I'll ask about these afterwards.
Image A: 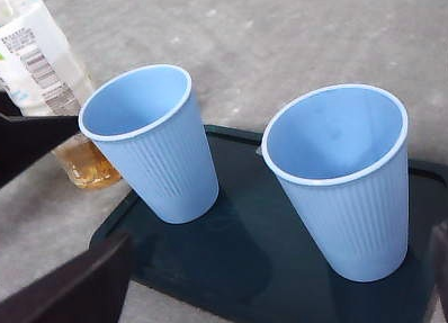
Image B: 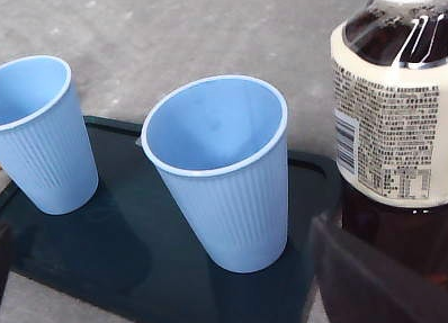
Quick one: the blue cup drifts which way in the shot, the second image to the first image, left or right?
right
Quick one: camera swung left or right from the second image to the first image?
left
